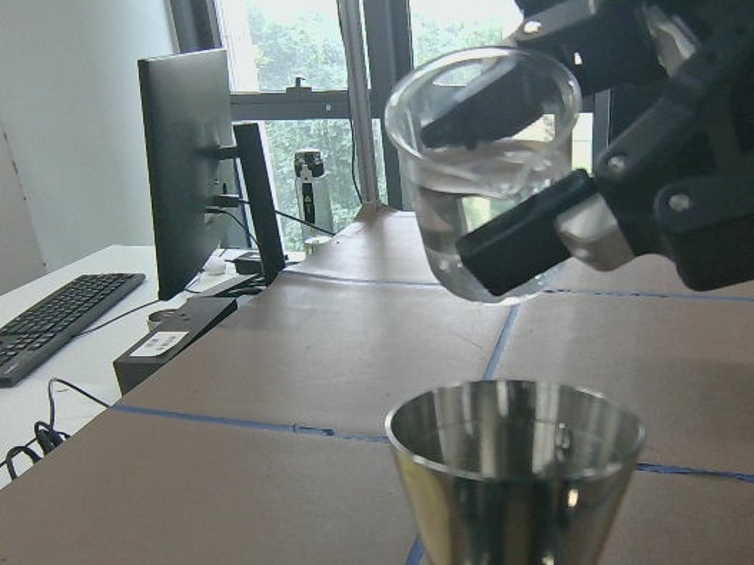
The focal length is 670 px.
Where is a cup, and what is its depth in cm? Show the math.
Position in the image: (472, 163)
Endpoints: (455, 293), (492, 47)
Apparent size = √((492 − 455)² + (293 − 47)²) = 249 px
Real size ≈ 7.0 cm
Distance = focal length × real size ÷ apparent size = 670 × 7.0 ÷ 249 = 18.8 cm
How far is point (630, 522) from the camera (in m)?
0.534
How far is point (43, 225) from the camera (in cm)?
207.1
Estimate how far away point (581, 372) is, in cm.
75.6
